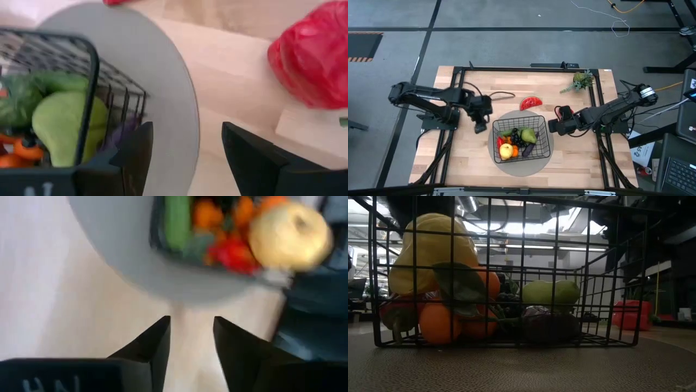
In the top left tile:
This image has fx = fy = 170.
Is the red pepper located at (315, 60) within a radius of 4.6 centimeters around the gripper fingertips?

No.

